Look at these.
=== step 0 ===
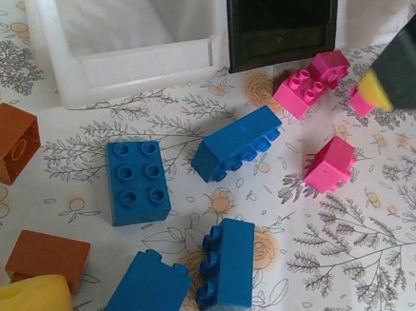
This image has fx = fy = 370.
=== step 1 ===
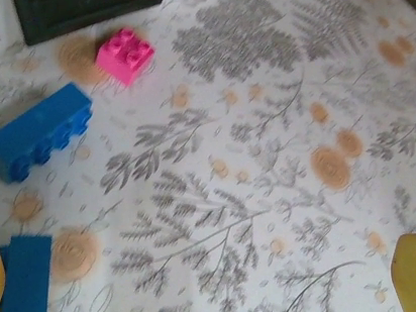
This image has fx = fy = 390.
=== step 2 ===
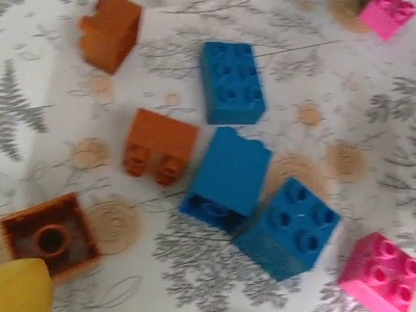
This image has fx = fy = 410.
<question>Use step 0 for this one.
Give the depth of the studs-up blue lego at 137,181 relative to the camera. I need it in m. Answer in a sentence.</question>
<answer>The range from the camera to the studs-up blue lego at 137,181 is 0.220 m.</answer>
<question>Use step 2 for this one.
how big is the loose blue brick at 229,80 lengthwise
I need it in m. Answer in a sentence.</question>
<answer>Measured end to end, the loose blue brick at 229,80 is approximately 0.049 m.</answer>
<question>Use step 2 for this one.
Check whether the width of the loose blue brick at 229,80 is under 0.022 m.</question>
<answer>nope</answer>
